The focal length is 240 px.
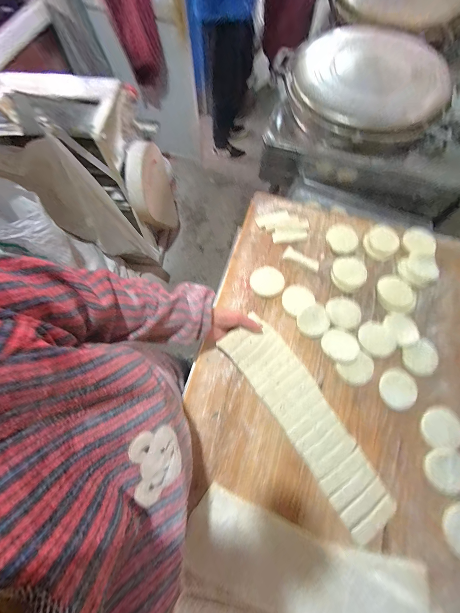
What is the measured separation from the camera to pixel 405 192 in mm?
958

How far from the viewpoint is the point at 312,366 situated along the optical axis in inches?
20.26

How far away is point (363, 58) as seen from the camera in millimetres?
1000

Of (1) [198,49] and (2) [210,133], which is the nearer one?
(1) [198,49]

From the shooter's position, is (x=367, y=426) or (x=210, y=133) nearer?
(x=367, y=426)

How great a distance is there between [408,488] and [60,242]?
124.7 centimetres

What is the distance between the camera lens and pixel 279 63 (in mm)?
977

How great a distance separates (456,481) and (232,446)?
0.422m

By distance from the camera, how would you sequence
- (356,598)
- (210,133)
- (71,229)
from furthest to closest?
(210,133), (71,229), (356,598)

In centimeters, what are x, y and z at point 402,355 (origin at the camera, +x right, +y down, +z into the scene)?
(37.8, 10.8, 51.8)

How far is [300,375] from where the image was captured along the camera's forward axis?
0.503 m

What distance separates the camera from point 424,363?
1.681ft

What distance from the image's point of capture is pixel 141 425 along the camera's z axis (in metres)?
0.242

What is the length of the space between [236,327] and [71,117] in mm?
942

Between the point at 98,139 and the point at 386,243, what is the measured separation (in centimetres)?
102.8

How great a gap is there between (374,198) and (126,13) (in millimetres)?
1440

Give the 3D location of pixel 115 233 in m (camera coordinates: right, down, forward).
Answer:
(-0.558, -0.357, 1.149)

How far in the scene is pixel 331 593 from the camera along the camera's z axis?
1.297 ft

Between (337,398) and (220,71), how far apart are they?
6.456ft

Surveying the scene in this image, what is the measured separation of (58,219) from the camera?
1.046 metres

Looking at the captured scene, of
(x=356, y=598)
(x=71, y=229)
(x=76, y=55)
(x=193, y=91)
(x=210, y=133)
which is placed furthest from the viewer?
(x=210, y=133)

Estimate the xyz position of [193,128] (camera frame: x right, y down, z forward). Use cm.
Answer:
(-27.6, -134.1, 178.2)

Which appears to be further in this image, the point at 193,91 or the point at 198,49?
the point at 193,91
